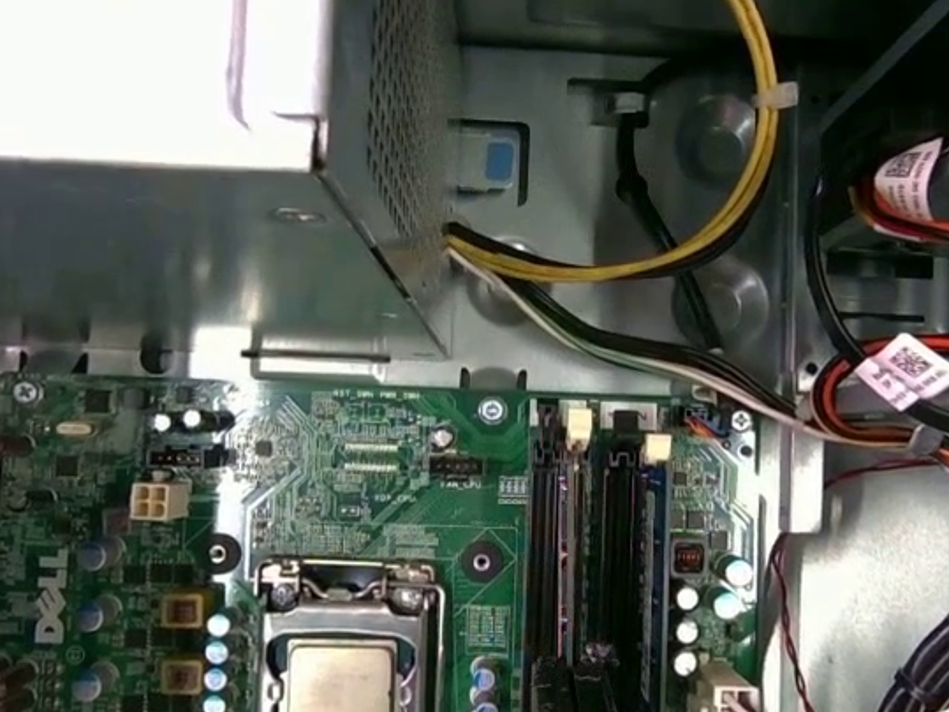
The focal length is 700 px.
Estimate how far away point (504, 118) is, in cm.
21.7
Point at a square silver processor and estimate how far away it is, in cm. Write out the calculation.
Location: (340, 679)
Edge pixels: (286, 698), (393, 698)
Size in pixels = 393 - 286 = 107 px
Actual size ≈ 3.0 cm
Depth = focal length * actual size / size in pixels = 700 * 3.0 / 107 = 19.6 cm
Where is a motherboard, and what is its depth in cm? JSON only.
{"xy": [238, 585], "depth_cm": 19.7}
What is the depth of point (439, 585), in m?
0.197
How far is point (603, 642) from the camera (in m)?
0.194
